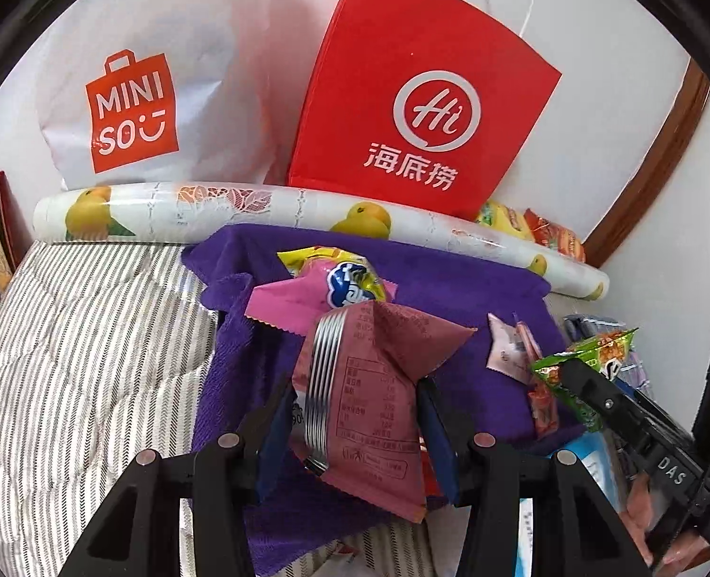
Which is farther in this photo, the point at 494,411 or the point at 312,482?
the point at 494,411

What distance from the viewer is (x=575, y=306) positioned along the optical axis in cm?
40.6

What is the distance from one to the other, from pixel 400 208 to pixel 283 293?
0.152 m

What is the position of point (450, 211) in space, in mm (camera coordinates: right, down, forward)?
(108, -89, 313)

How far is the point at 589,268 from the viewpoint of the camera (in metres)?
0.398

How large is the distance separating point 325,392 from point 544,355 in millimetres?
273

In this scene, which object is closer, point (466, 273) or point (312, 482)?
point (312, 482)

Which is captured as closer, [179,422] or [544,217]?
[179,422]

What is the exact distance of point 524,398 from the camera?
0.221 meters

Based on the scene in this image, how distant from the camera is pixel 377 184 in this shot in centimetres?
28.1

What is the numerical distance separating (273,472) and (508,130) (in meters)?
0.332

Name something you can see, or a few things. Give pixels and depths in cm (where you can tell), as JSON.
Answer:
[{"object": "purple cloth", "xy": [454, 284], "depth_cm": 28.8}, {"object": "white Miniso bag", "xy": [138, 100]}, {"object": "green packet", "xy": [592, 351], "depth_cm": 12.9}, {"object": "yellow-and-pink snack bag", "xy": [341, 280], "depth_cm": 15.9}, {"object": "dusty-pink snack packet", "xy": [379, 408], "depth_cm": 9.4}]

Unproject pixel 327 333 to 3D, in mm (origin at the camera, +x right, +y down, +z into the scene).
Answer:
(-10, 16, 105)

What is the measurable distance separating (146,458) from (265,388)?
104mm

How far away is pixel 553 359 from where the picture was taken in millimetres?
142

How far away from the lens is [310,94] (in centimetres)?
20.5

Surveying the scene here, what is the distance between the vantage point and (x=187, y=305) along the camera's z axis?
192mm

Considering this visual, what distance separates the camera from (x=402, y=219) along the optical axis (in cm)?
25.4
